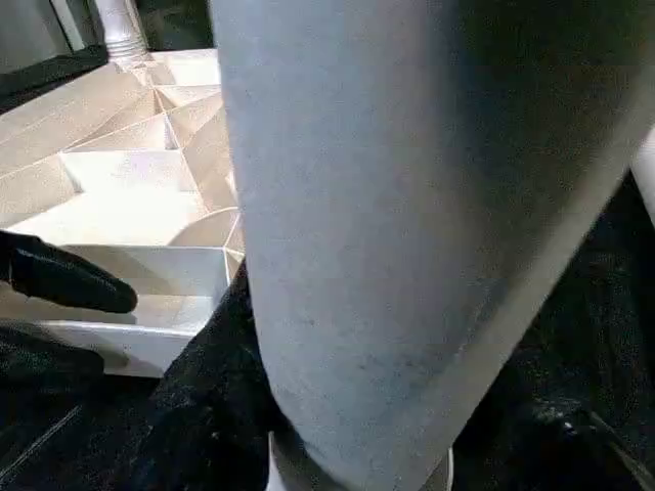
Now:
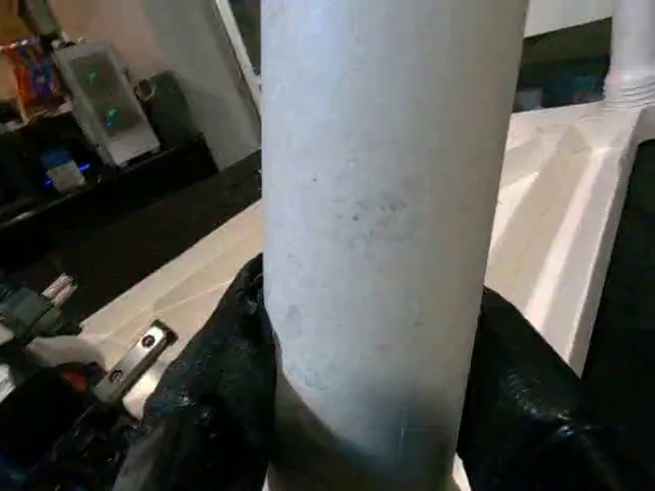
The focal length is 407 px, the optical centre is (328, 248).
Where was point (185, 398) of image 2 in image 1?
on the gripper
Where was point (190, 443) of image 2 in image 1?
on the gripper
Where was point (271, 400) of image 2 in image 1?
on the gripper
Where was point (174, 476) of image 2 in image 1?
on the gripper
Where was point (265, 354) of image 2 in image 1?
on the gripper
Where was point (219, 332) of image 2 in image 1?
on the gripper
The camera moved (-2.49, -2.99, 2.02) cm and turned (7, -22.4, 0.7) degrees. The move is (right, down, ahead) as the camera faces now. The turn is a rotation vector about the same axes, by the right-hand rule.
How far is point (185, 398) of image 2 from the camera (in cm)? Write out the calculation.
In image 1: it moves with the camera, so can't triangulate
Depth ≈ 6.1 cm
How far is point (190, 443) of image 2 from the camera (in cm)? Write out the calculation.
In image 1: it moves with the camera, so can't triangulate
Depth ≈ 5.5 cm
